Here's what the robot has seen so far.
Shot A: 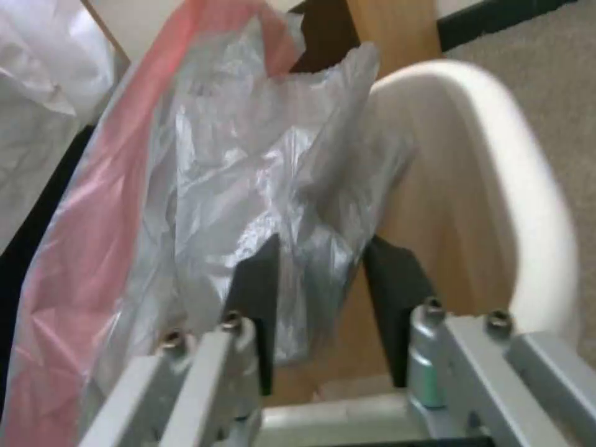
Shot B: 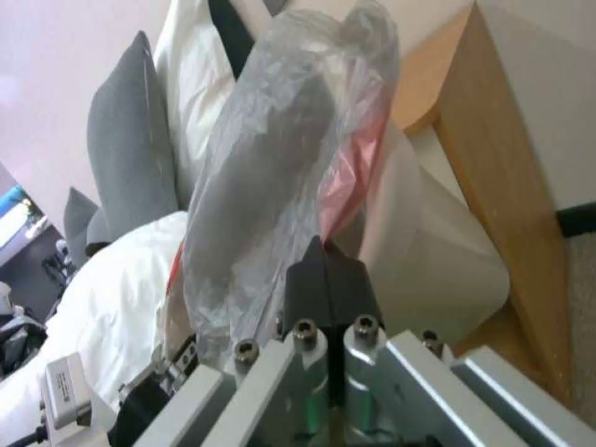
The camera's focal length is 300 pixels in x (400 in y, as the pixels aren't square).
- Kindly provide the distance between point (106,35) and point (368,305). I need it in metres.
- 1.366 m.
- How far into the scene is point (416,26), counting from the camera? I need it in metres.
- 0.621 m.
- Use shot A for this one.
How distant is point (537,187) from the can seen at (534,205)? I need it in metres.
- 0.007 m.
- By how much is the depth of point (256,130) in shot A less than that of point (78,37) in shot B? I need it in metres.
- 1.066 m.
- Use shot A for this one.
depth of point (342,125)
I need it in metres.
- 0.120 m.
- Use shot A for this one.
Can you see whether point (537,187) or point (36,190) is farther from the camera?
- Point (36,190).
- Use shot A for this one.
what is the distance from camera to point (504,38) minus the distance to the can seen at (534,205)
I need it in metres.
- 0.430 m.
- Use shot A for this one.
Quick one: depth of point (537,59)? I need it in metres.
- 0.489 m.
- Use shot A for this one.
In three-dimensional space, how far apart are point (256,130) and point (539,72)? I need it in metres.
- 0.553 m.
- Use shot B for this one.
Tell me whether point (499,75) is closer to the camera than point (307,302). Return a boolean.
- False
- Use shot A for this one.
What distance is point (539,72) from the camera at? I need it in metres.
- 0.476 m.
